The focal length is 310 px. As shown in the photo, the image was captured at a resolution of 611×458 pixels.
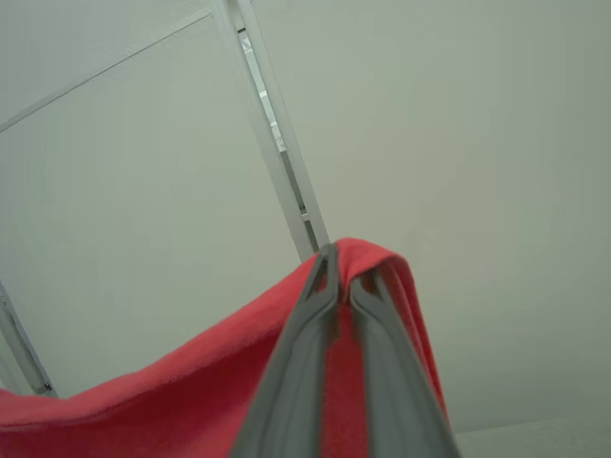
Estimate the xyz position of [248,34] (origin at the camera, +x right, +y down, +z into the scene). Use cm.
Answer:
(-12.5, -42.5, 68.9)

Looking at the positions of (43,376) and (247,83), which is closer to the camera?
(247,83)

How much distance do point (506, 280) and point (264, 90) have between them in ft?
2.219

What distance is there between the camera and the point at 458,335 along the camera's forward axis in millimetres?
696

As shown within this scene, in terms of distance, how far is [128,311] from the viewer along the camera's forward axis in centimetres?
94.5

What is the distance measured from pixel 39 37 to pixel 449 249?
1.149 m

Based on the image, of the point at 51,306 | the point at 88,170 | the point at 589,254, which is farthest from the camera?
the point at 51,306

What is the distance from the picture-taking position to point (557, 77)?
0.542 m

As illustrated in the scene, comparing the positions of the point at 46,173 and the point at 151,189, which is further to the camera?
the point at 46,173

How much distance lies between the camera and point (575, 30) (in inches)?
20.29

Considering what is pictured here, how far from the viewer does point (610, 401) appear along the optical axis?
0.619 m

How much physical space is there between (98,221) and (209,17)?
1.992ft

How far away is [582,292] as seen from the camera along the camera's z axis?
1.980ft

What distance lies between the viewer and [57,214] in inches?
36.82

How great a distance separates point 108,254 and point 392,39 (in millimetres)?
908

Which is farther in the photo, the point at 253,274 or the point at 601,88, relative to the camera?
the point at 253,274

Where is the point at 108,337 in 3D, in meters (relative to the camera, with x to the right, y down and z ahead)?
(-0.599, 0.331, 0.991)

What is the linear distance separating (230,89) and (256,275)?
448 mm

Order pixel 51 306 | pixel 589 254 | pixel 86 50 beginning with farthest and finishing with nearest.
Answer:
1. pixel 51 306
2. pixel 86 50
3. pixel 589 254

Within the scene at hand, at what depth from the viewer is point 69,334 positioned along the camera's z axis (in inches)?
40.61

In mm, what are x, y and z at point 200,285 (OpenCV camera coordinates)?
(-279, 151, 861)

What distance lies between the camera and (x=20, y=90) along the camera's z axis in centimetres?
87.4

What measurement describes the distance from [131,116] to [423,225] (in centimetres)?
75.5
